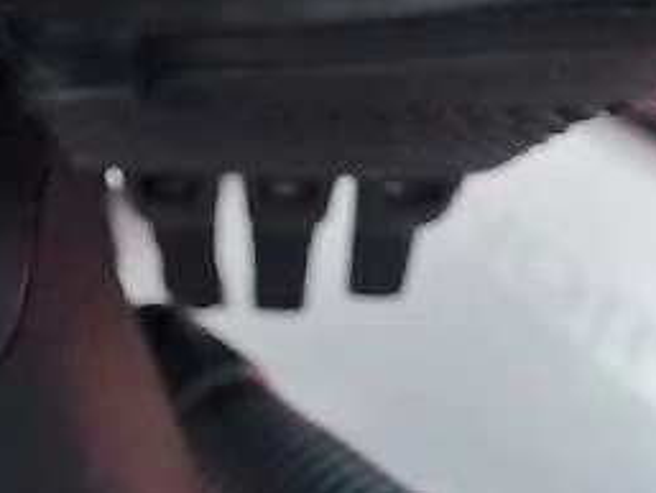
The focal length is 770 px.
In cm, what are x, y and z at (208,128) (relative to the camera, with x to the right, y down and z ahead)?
(-1.1, -1.0, 6.9)

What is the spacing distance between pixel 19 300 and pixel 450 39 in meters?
0.038

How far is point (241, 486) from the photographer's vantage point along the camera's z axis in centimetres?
9.3

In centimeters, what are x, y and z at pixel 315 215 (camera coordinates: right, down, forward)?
(-0.2, -0.4, 11.2)

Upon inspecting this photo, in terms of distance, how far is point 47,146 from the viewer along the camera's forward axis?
0.063 m

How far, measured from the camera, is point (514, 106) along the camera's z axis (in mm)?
70

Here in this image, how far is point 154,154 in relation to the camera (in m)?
0.070

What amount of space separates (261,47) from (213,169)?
0.57 inches

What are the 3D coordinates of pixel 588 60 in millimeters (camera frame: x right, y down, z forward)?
(19, -14, 66)

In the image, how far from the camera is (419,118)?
7.0cm

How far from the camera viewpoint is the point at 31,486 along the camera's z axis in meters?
0.055

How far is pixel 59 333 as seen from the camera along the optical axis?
5.8 cm

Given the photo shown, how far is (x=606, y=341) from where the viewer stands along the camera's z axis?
1.000m

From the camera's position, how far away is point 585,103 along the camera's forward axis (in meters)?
0.071
